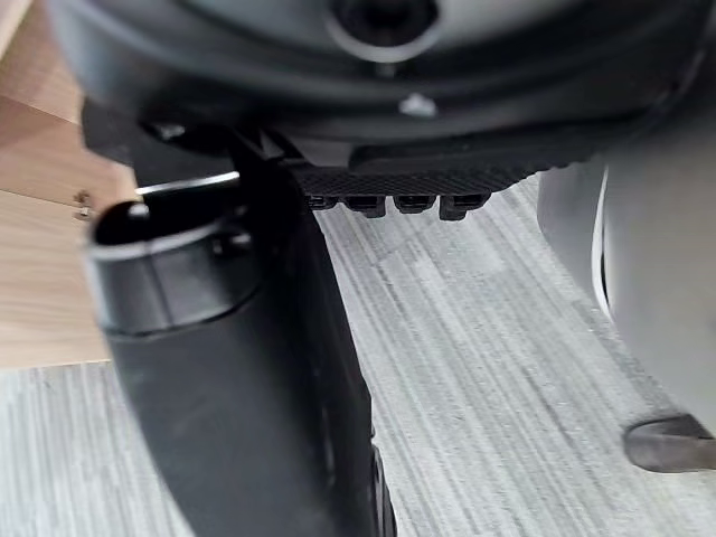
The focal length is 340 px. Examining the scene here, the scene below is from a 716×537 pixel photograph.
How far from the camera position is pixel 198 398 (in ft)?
0.151

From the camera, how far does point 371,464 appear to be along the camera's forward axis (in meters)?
0.075

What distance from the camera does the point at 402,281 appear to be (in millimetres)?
702

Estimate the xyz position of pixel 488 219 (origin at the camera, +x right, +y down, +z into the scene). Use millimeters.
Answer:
(232, -105, 636)

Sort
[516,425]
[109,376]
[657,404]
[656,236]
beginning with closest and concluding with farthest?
[656,236]
[657,404]
[516,425]
[109,376]

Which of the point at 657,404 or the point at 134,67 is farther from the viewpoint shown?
the point at 657,404

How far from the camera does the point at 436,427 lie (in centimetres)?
63.5

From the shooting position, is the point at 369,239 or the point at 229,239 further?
the point at 369,239

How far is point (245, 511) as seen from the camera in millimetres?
54

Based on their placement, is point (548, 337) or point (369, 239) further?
point (369, 239)

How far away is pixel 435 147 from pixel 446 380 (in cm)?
63.6

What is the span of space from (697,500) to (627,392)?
16.4cm

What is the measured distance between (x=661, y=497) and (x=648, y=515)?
0.110ft

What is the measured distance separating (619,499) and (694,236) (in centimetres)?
60.0

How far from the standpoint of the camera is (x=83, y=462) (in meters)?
1.189

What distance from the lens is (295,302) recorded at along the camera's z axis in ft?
0.162

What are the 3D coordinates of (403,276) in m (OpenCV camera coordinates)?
(0.079, 0.004, 0.702)

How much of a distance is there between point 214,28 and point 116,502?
4.946ft

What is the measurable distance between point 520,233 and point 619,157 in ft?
1.765

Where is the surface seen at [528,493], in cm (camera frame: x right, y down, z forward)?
(26.8, 35.9, 55.4)

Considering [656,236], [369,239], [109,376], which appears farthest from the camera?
[109,376]

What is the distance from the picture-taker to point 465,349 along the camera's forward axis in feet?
2.055

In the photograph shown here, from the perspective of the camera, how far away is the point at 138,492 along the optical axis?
1.022m
